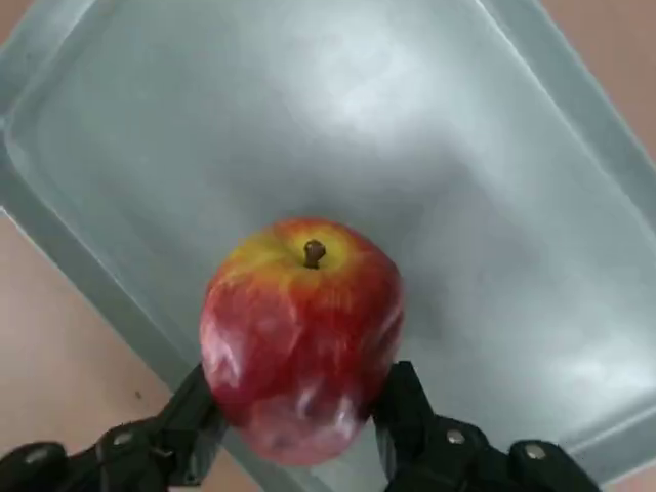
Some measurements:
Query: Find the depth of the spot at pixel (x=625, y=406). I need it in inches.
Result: 7.8 in
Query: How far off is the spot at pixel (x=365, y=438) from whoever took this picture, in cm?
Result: 22.5 cm
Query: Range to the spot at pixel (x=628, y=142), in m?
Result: 0.165 m
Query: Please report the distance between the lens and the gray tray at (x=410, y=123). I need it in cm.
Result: 17.9 cm
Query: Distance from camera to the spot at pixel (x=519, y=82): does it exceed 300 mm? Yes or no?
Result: no
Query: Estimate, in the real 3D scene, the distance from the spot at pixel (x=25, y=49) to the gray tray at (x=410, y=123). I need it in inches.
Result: 7.7 in
